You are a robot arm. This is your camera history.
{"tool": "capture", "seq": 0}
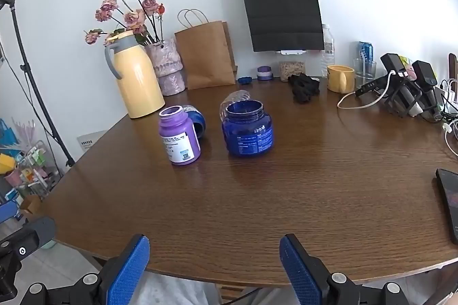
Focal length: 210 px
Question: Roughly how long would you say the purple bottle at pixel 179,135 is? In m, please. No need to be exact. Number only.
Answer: 0.11

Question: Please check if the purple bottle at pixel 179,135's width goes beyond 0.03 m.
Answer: Yes

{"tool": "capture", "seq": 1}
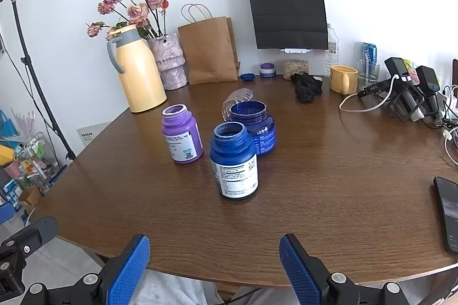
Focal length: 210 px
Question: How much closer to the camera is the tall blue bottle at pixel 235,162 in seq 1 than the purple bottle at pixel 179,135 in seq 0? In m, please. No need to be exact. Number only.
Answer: 0.09

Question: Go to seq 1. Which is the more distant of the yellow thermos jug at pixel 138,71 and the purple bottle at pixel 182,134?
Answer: yellow thermos jug

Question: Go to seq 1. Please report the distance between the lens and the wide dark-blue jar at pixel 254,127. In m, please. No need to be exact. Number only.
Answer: 0.33

